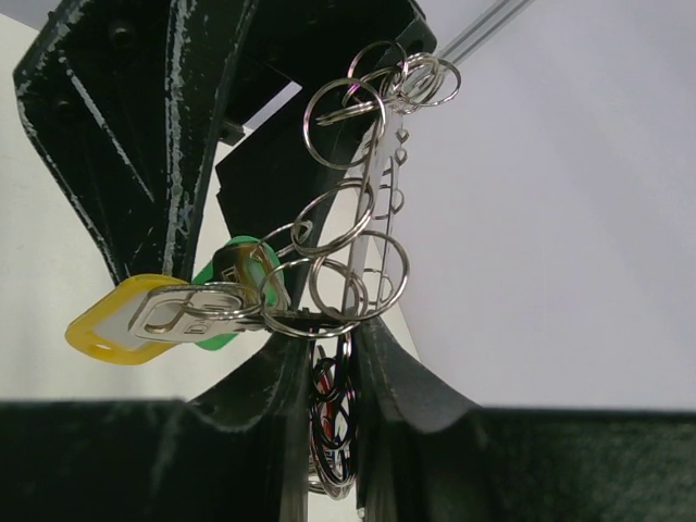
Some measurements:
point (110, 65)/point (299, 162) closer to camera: point (110, 65)
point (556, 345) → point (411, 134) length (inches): 17.9
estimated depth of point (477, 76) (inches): 32.0
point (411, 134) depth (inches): 34.8
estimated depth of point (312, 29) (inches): 6.5
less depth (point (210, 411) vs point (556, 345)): point (210, 411)
